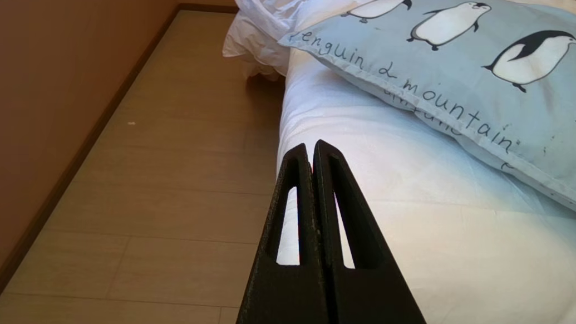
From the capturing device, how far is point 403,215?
43.5cm

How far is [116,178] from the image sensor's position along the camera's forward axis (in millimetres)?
1224

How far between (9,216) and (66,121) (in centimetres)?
37.1

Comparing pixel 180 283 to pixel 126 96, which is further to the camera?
pixel 126 96

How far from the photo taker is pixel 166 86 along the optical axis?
1671 mm

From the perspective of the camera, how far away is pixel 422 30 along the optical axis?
533mm

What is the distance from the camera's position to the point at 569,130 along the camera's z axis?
0.401 metres

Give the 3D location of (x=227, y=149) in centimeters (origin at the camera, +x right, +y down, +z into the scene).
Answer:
(-23.0, -4.8, 137.0)

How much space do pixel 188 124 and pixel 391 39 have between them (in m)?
1.091

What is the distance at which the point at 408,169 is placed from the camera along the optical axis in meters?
0.491

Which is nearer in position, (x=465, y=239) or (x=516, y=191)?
(x=465, y=239)

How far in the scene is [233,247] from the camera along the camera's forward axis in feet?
3.467

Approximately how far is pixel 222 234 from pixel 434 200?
761 millimetres

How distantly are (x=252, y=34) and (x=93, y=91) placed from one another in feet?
2.183

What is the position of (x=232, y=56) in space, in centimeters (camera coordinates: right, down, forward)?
(-19.2, -36.5, 125.2)

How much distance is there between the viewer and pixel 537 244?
41.4cm

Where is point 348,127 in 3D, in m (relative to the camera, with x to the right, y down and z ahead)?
(0.093, -0.054, 0.563)

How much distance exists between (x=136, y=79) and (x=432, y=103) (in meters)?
1.538

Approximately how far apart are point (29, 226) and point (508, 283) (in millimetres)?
1167

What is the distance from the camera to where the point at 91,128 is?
1331mm

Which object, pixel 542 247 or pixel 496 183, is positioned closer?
pixel 542 247

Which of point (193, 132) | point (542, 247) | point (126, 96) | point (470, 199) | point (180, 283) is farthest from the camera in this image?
point (126, 96)

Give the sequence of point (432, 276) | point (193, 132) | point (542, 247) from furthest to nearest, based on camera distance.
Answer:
point (193, 132), point (542, 247), point (432, 276)
